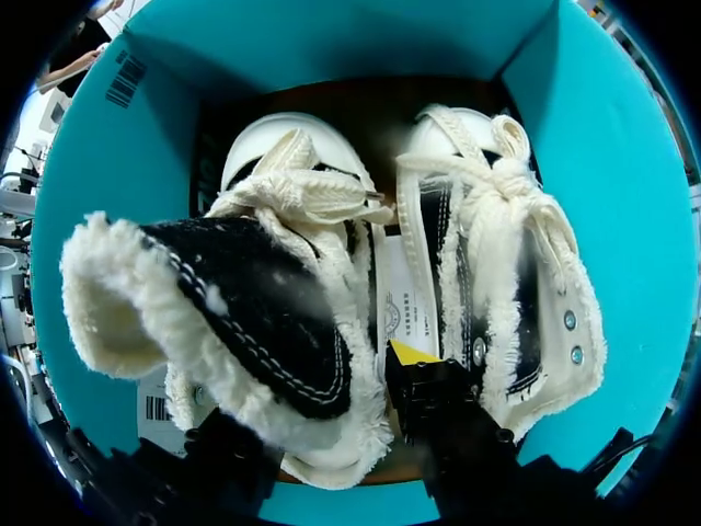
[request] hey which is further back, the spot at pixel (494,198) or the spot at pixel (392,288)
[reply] The spot at pixel (392,288).
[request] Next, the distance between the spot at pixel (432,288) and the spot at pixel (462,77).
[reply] ~19.5 centimetres.
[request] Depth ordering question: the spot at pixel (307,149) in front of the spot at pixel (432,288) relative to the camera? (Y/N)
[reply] Y.
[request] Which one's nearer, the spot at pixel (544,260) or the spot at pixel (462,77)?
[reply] The spot at pixel (544,260).
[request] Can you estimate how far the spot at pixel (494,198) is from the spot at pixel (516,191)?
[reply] ~1.3 centimetres.
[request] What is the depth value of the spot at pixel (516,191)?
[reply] ~7.9 centimetres.
